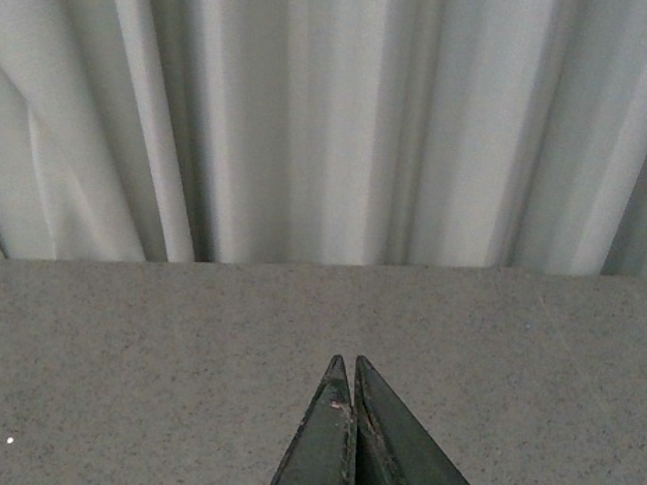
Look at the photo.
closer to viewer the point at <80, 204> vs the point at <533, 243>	The point at <80, 204>
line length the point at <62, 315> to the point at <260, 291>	0.190 m
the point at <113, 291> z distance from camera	0.543 m
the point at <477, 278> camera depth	0.596 m
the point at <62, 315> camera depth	0.509 m
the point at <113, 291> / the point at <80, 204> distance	0.097 m
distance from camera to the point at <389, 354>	0.487 m
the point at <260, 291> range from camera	0.556 m
